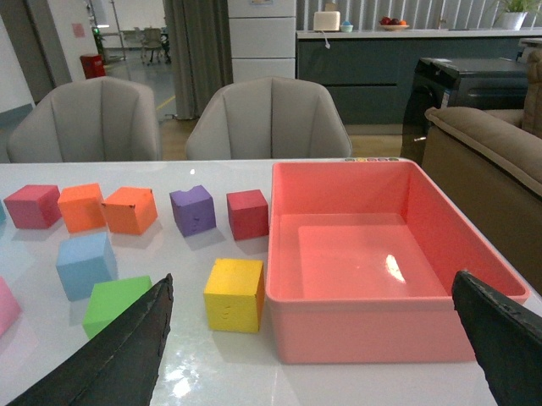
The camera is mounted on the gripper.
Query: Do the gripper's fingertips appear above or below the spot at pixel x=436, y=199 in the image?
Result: below
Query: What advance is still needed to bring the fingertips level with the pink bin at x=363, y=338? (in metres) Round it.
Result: 0.15
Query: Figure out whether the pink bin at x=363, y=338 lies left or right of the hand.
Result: right
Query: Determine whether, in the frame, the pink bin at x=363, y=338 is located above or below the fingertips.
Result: below
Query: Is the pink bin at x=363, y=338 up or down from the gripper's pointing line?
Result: down
